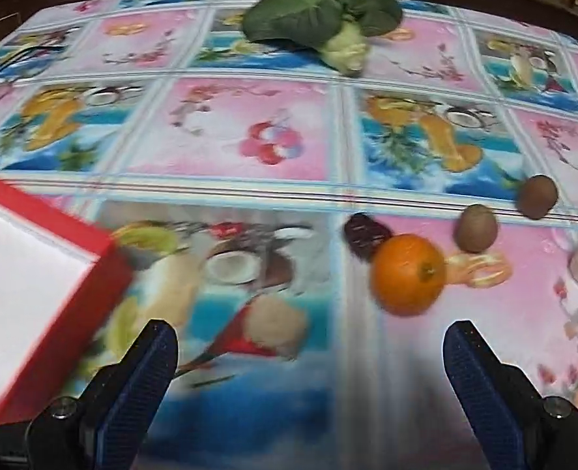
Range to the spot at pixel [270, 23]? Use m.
0.325 m
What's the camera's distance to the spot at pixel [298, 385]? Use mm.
143 mm
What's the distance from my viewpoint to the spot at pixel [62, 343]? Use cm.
12.8 cm
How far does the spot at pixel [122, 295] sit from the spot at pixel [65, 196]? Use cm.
8.5 cm
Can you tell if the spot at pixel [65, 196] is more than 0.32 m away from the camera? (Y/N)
N
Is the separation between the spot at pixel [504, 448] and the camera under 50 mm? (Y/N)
N
